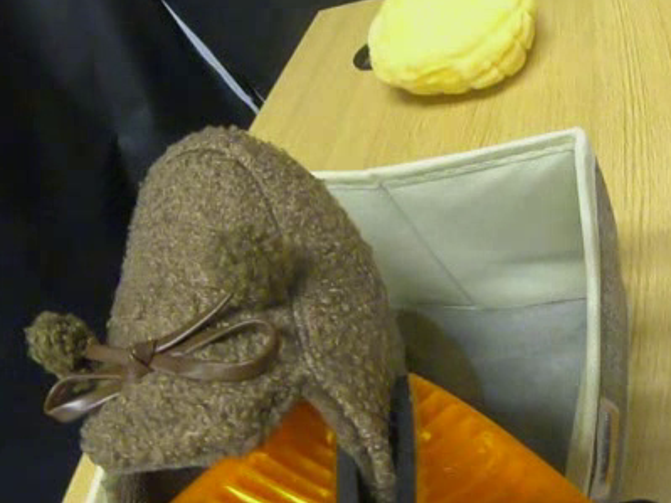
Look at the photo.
How far off is the brown fuzzy shoe seen at <237, 307> from the open storage box seen at <523, 263>? 0.192 metres
depth check: the surface at <653, 241> beyond the surface at <170, 342>? yep
If you measured straight from the surface at <170, 342> to the surface at <476, 318> with a ruler, what would you get? 0.248 metres
Does the brown fuzzy shoe seen at <237, 307> or the open storage box seen at <523, 263> sit farther from the camera? the open storage box
Figure out the depth difference between the surface at <476, 318> and the closer surface at <456, 453> 0.225 metres
Range to the surface at <73, 29>? 0.792 metres
How far is the surface at <554, 248> beyond the surface at <317, 372> as seen from the camera? 0.136 metres
How far is the surface at <73, 29> from the surface at <317, 372>? 0.919 metres
